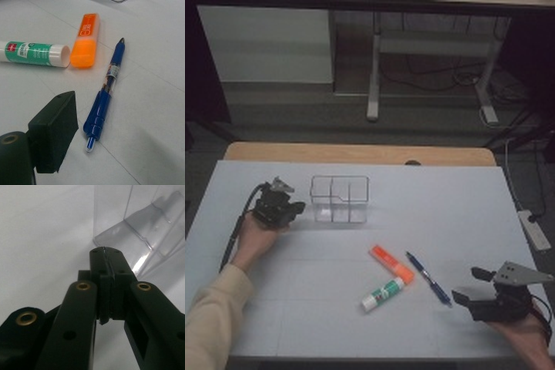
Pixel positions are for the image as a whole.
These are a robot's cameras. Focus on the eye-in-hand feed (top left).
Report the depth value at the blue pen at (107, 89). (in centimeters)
~16.3cm.

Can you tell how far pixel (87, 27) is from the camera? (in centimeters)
~22.7cm.

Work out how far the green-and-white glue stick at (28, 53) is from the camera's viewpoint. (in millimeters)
~202mm.

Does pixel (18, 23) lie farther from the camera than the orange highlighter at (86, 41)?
Yes.

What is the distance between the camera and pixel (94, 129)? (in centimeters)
~13.8cm.

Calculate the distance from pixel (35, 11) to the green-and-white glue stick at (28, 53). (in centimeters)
~16.9cm.

